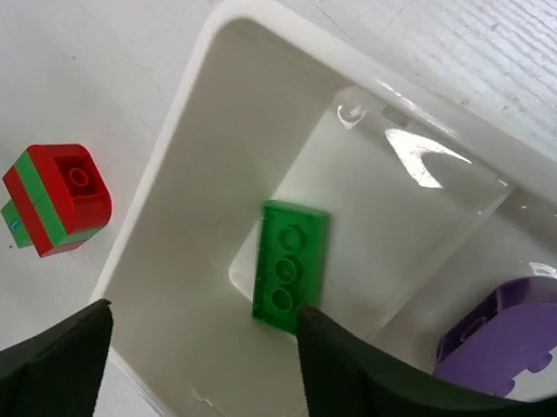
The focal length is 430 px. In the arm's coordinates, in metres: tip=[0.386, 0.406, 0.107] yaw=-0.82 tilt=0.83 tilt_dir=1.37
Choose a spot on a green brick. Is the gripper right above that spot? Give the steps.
Green brick: pixel (293, 239)
Where the gripper would land: (288, 269)
Error right in the picture ≈ 0.002 m
Error up in the picture ≈ 0.014 m
Picture right, in the arm's axes = (cos(yaw), sin(yaw)) = (cos(-0.82), sin(-0.82)) = (0.682, -0.731)
Picture up, in the arm's axes = (-sin(yaw), cos(yaw)) = (0.731, 0.682)
Move = error right · picture right + error up · picture up = 0.002 · (0.682, -0.731) + 0.014 · (0.731, 0.682) = (0.012, 0.008) m
Goal = tip + move = (0.386, 0.406) + (0.012, 0.008) = (0.398, 0.414) m
Length of the move = √(0.012² + 0.008²) = 0.014 m
Lined up (within 0.02 m)? 0.014 < 0.02, so yes
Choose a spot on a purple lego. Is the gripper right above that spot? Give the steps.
Purple lego: pixel (507, 336)
Where the gripper would land: (288, 269)
Error right in the picture ≈ 0.092 m
Error up in the picture ≈ -0.007 m
Picture right, in the arm's axes = (cos(yaw), sin(yaw)) = (cos(-0.82), sin(-0.82)) = (0.682, -0.731)
Picture up, in the arm's axes = (-sin(yaw), cos(yaw)) = (0.731, 0.682)
Move = error right · picture right + error up · picture up = 0.092 · (0.682, -0.731) + (-0.007) · (0.731, 0.682) = (0.058, -0.072) m
Goal = tip + move = (0.386, 0.406) + (0.058, -0.072) = (0.444, 0.334) m
Length of the move = √(0.058² + (-0.072)²) = 0.092 m
Lined up (within 0.02 m)? 0.092 ≥ 0.02, so no
